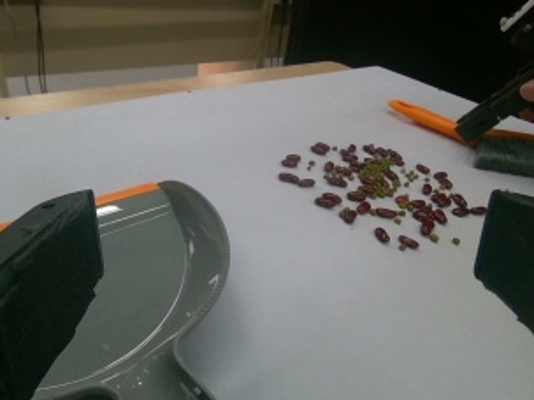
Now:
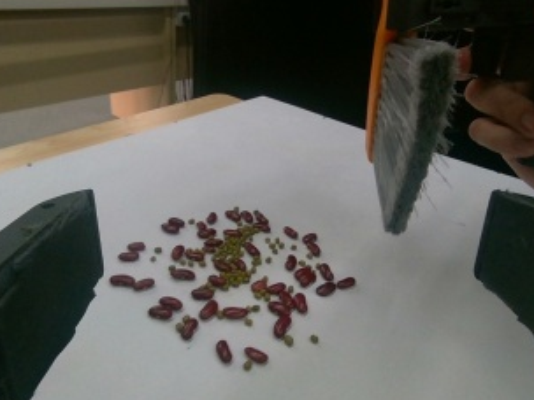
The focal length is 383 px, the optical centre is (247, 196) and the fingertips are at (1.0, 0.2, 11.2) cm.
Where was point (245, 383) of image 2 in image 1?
[401, 258]
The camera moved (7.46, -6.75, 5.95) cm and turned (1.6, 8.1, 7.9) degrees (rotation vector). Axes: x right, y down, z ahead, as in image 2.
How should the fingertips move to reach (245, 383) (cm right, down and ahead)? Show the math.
Match in image 1: (401, 258)
Lens distortion: small
Corrected for the turn = (401, 258) rotated by (-1.6, -8.1, -7.9) degrees = (349, 249)
Parallax in y = 249 - 383 = -134 px
Pixels from centre = 249 - 196 = 53 px
Depth = (focal length * move down - pixels from centre * move ahead) / parallax = (383 * (-6.75) - 53 * 5.95) / (-134) = (-2585.25 - 315.35) / (-134) = -2900.6 / (-134) = 21.6 cm
Right of the camera = (x - centre x) * depth / focal length = (245 - 247) * 21.6 / 383 = -0.1 cm
Down from the camera = (y - centre y) * depth / focal length = (383 - 196) * 21.6 / 383 = 10.5 cm
Offset = (right, down, depth) - fingertips = (-0.1, 10.5, 21.6) - (1.0, 0.2, 11.2) = (-1.1, 10.3, 10.4) cm
Would the fingertips close on that exact spot? no
